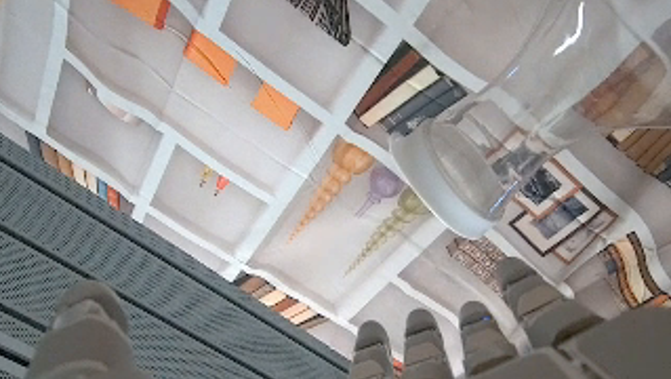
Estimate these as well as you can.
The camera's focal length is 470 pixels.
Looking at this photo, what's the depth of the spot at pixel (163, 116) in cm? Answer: I'd estimate 67.9 centimetres.
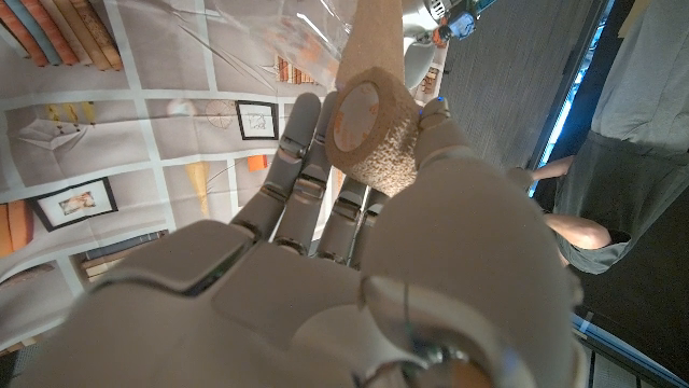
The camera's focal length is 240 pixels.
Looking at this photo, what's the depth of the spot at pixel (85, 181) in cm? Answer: I'd estimate 47.7 centimetres.
